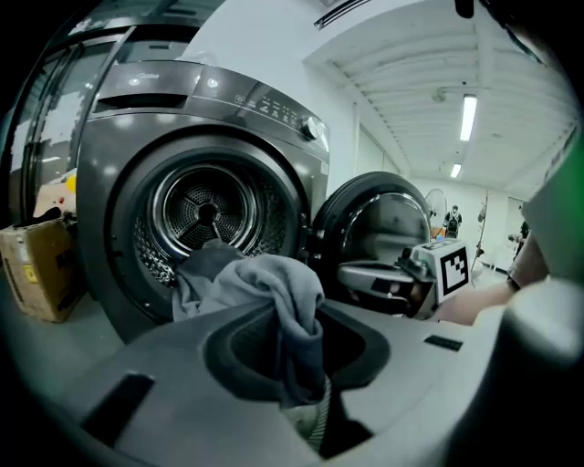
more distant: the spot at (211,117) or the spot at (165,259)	the spot at (165,259)
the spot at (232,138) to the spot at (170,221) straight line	55.3 centimeters
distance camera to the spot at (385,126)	219.9 centimeters
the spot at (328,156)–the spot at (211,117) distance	32.5 centimeters
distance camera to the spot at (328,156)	38.2 centimeters
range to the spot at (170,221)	51.3 centimeters
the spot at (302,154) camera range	31.3 centimeters
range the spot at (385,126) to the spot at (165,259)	395.0 centimeters
